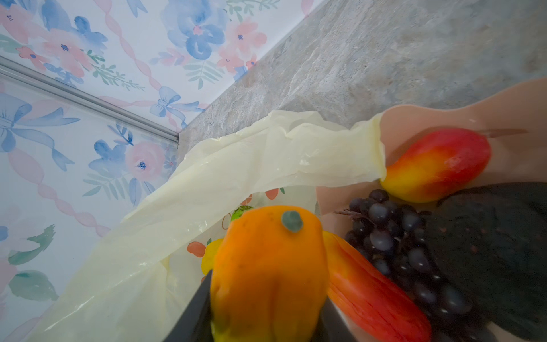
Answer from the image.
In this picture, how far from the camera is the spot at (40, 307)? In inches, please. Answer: Estimated at 15.9in.
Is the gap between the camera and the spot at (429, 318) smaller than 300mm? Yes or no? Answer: yes
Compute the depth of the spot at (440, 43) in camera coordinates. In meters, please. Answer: 0.239m, roughly.
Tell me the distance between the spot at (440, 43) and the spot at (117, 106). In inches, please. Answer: Somewhere around 31.1in.
